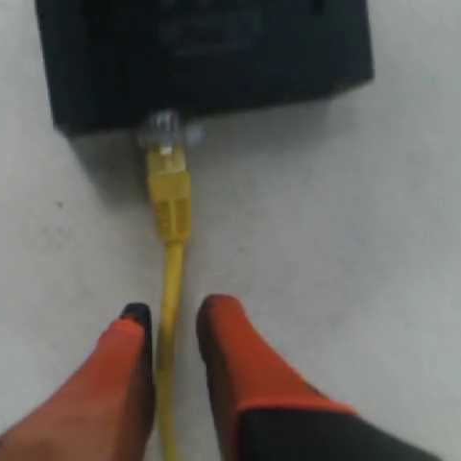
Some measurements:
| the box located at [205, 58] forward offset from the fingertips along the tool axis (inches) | 1 |
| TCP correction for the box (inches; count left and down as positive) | [0, -3] |
